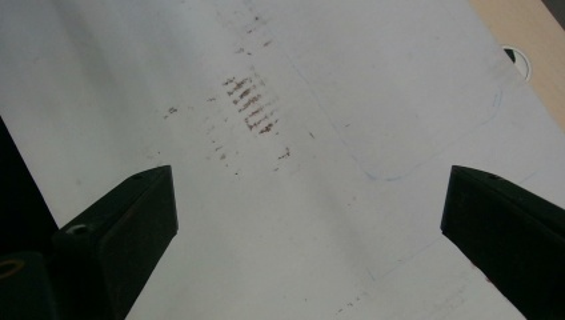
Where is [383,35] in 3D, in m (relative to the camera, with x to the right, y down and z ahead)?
(0.111, -0.136, 0.316)

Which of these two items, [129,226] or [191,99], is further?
[191,99]

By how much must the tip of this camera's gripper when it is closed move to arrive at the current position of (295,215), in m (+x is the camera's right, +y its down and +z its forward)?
(0.005, 0.050, 0.184)

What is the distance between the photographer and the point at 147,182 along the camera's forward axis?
81 millimetres

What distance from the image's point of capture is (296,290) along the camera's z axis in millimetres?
289

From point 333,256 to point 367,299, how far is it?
0.173ft

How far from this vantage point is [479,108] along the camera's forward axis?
30.6cm

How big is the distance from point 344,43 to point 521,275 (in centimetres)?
29.2

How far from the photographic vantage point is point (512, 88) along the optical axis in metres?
0.308

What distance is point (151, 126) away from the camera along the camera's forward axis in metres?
0.308

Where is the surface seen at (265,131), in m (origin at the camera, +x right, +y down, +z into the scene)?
(-0.017, -0.030, 0.306)

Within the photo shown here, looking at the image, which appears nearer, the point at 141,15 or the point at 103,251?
the point at 103,251

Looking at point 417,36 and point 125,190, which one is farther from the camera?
point 417,36

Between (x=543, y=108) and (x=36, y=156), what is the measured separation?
0.541 meters

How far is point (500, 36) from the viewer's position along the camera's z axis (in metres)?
0.339

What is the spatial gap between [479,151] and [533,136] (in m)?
0.061

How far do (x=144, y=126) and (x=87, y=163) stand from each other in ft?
0.236

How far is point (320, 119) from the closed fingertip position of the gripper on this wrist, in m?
0.203

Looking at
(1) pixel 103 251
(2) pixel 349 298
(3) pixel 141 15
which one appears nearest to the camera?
(1) pixel 103 251

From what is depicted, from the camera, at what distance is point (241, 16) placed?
0.320m

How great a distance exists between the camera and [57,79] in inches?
12.40

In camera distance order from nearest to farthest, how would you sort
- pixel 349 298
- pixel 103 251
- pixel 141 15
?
pixel 103 251, pixel 349 298, pixel 141 15

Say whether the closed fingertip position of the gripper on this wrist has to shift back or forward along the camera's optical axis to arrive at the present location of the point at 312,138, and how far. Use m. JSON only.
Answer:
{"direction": "forward", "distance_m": 0.193}

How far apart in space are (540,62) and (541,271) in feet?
1.281

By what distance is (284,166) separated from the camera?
0.302 meters

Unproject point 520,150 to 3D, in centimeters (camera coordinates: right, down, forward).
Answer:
(25.0, -1.0, 30.2)

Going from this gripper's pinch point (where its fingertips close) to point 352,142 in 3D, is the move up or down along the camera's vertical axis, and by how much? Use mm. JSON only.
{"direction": "up", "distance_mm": 25}
